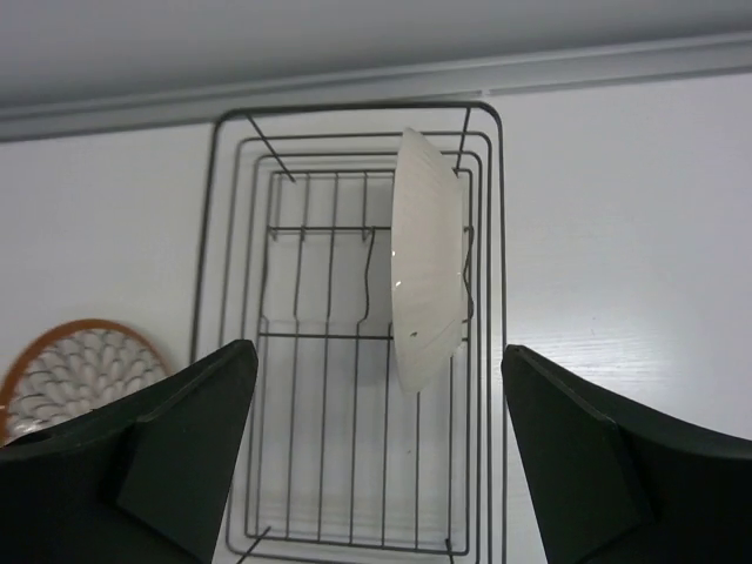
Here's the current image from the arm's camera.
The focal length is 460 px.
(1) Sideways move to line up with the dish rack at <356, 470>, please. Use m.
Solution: 0.024 meters to the left.
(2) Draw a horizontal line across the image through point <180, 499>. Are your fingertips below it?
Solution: No.
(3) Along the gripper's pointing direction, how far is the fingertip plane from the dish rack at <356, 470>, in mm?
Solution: 79 millimeters.
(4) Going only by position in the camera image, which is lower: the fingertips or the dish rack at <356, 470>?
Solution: The dish rack at <356, 470>.
